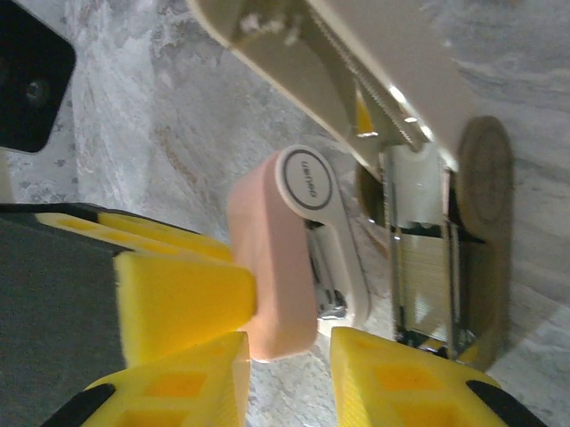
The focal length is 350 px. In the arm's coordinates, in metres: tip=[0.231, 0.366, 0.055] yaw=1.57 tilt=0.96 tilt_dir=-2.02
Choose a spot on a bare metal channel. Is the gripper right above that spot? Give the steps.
Bare metal channel: pixel (421, 187)
Spot straight below the gripper: (307, 338)
Gap right in the picture ≈ 0.028 m
Gap up in the picture ≈ 0.042 m
Picture right, in the arm's axes = (cos(yaw), sin(yaw)) = (cos(1.57), sin(1.57)) = (0.001, 1.000)
Picture up, in the arm's axes = (-sin(yaw), cos(yaw)) = (-1.000, 0.001)
Move = gap right × picture right + gap up × picture up = 0.028 × (0.001, 1.000) + 0.042 × (-1.000, 0.001) = (-0.042, 0.028) m
Goal = tip + move = (0.231, 0.366) + (-0.042, 0.028) = (0.189, 0.394) m
Distance to move = √((-0.042)² + 0.028²) = 0.050 m
Lined up (within 0.02 m)? 0.050 ≥ 0.02, so no
